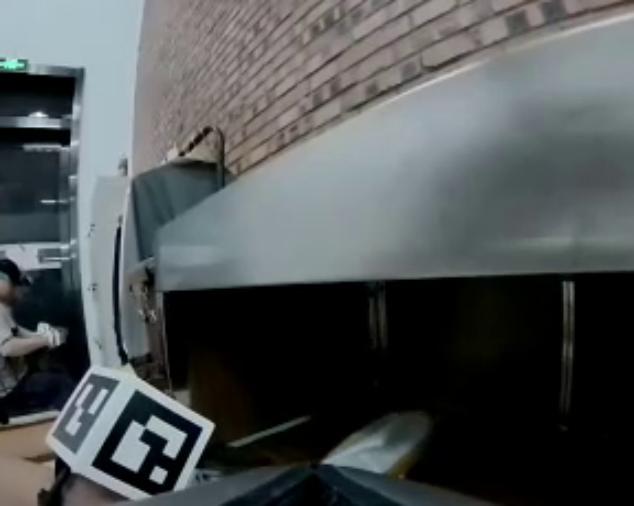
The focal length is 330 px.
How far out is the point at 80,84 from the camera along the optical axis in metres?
2.76

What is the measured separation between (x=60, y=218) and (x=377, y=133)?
3.57 metres

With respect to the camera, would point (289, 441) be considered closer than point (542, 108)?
No

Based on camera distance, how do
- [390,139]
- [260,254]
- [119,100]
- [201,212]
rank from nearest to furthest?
[390,139] < [260,254] < [201,212] < [119,100]

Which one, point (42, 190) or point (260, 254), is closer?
point (260, 254)

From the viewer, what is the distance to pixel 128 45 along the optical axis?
121.94 inches

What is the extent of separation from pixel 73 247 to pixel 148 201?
2.54 metres

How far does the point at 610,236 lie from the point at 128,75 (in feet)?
13.40

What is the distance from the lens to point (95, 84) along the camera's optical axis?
2.86 m

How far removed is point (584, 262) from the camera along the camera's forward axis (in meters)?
0.08

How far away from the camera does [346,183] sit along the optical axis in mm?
158

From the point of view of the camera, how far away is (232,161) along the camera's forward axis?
1.36 meters

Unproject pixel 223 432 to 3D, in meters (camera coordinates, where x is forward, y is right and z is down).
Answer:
(0.437, -0.140, 0.261)

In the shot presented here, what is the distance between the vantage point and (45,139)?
2675 millimetres

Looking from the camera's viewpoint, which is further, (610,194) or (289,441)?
(289,441)

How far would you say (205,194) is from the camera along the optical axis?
996mm

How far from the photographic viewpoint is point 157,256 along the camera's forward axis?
403 millimetres

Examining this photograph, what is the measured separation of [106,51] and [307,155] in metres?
4.06

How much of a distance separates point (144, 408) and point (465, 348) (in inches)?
20.19

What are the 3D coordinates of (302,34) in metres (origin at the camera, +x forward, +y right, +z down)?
(1.019, -0.047, -0.719)

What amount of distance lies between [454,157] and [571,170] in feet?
0.14

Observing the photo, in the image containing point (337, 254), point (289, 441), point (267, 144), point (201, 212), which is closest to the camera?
point (337, 254)

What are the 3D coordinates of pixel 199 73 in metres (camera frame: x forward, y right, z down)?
(1.688, -0.627, -0.982)
